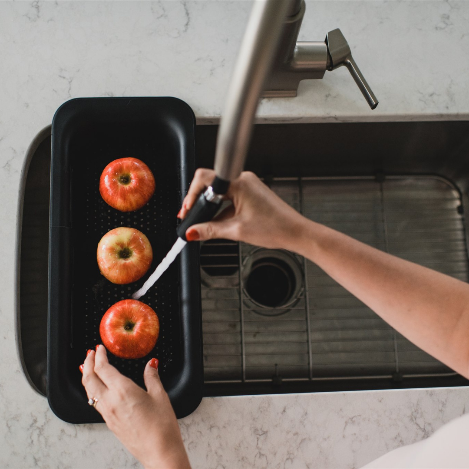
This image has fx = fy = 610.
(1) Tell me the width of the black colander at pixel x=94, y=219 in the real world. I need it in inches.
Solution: 7.5 inches or so.
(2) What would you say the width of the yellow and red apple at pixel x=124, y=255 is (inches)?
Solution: That'd be about 3.0 inches.
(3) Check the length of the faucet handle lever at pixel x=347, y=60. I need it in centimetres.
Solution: Estimated 11.6 centimetres.
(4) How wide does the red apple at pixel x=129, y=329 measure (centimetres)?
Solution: 7.6 centimetres wide.
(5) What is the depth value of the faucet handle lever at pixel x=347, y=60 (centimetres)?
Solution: About 79.7 centimetres.
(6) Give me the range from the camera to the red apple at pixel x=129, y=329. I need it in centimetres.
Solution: I'd say 75.9 centimetres.
